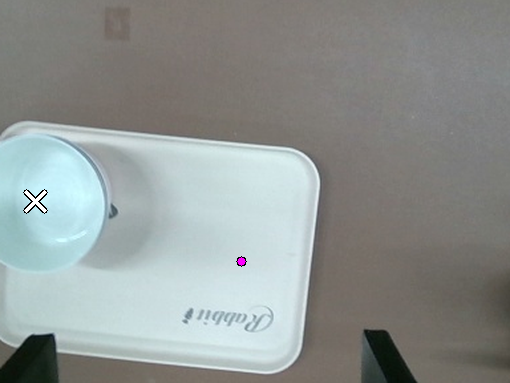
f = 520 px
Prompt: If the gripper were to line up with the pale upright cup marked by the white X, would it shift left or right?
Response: Left.

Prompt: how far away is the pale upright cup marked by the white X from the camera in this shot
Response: 47.5 cm.

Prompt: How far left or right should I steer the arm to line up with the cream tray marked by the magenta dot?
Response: Right 0.6 cm.

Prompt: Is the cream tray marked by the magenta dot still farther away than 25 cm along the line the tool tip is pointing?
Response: Yes.

